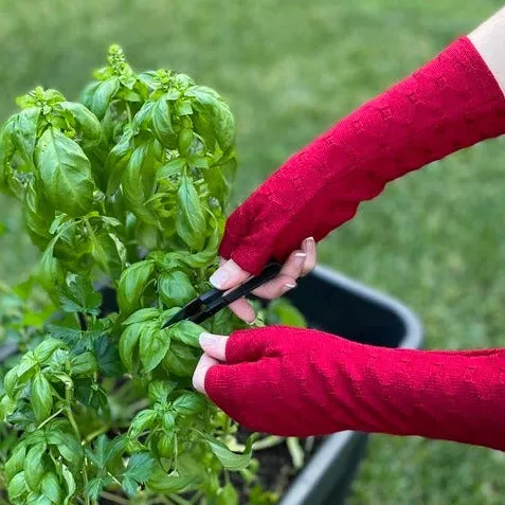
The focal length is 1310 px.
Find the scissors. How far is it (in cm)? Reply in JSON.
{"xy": [221, 298], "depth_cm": 111.8}
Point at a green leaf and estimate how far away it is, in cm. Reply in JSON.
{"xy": [65, 173], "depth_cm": 103.5}
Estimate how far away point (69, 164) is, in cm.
103.6
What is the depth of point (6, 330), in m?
1.409
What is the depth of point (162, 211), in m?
1.126
